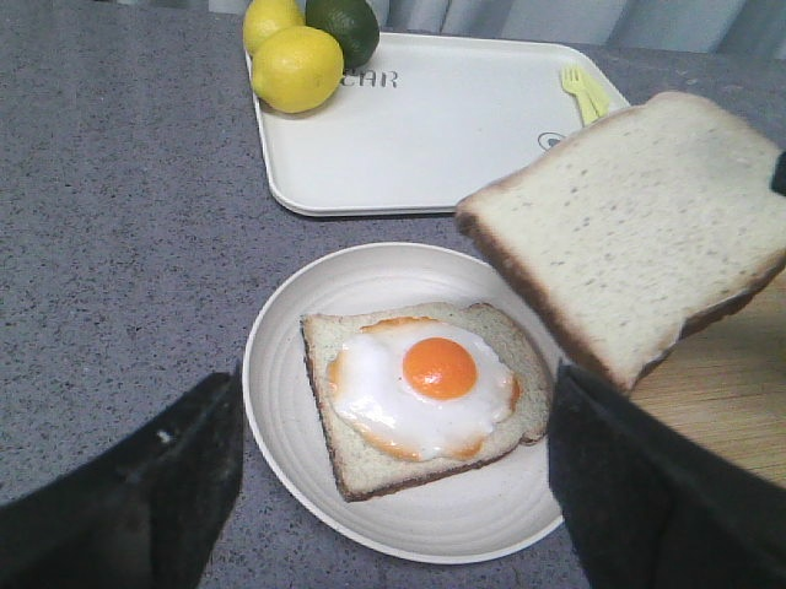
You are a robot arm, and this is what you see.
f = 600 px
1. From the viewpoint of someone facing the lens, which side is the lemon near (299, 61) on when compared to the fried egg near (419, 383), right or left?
Right.
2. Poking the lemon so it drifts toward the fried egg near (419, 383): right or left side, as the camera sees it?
Left.
